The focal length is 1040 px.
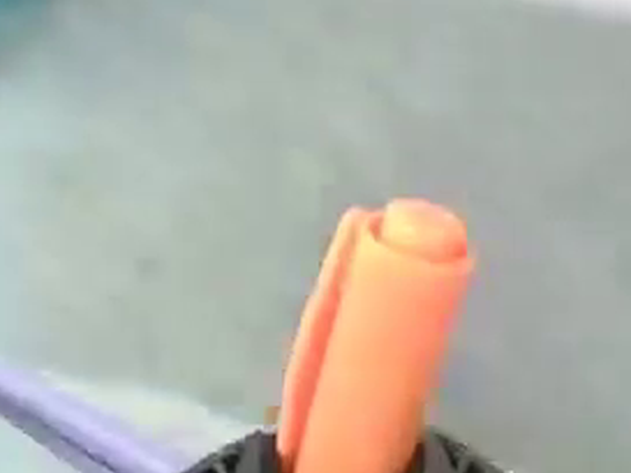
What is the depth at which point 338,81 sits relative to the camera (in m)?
0.529

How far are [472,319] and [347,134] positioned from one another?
12.4 cm

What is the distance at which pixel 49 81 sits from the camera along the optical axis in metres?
0.572

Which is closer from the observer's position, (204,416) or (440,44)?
(204,416)

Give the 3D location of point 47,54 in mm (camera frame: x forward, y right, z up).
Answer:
(585, -143, 97)

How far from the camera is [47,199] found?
1.710 ft

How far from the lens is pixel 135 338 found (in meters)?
0.460

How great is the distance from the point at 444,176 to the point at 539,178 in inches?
1.72

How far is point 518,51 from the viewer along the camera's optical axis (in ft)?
1.694

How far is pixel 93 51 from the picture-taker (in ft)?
1.901

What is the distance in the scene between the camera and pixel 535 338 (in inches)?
16.51

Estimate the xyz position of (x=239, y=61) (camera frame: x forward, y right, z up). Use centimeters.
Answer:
(55.3, -3.9, 9.1)

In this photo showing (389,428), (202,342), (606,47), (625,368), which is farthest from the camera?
(606,47)

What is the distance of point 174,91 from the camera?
0.550 m

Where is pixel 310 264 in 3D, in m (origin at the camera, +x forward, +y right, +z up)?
(0.465, -0.002, -0.012)

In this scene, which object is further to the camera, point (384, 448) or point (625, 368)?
point (625, 368)

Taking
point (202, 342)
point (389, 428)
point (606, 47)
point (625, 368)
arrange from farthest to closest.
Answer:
point (606, 47)
point (202, 342)
point (625, 368)
point (389, 428)

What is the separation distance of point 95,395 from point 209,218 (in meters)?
0.099

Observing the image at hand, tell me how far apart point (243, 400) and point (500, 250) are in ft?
0.418

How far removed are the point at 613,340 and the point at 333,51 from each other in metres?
0.220

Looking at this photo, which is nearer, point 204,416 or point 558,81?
point 204,416

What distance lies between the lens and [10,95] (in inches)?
22.49

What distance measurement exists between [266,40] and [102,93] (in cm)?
8.9
